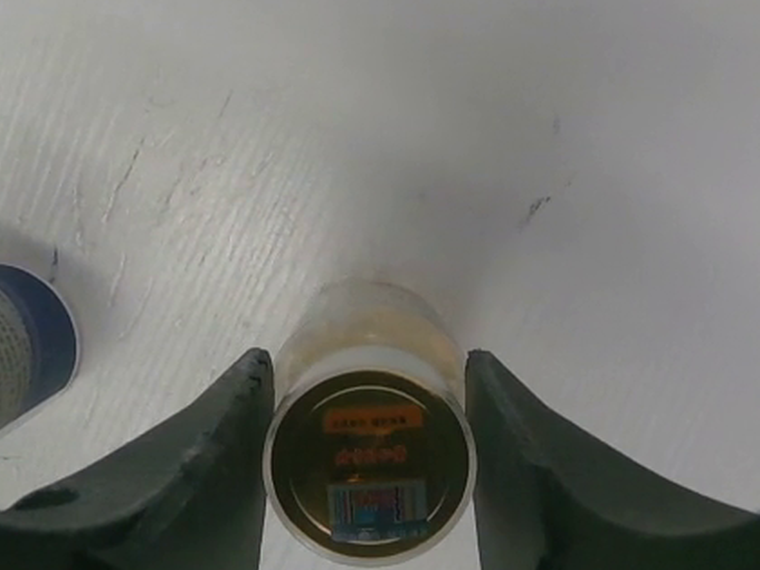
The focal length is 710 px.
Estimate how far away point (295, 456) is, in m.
0.128
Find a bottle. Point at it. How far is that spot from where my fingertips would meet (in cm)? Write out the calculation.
Where the fingertips would meet: at (372, 363), depth ≈ 14.9 cm
Bottle: at (370, 456), depth ≈ 12.8 cm
Forward = object depth − fingertip depth = 12.8 − 14.9 = -2.1 cm
Right of the fingertips ≈ 0.0 cm
Down from the fingertips ≈ 1.4 cm
Total distance = √(forward² + right² + down²) = √((-2.1)² + 0.0² + 1.4²) = 2.5 cm
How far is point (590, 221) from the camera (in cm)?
21.5
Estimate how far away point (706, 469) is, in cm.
22.5
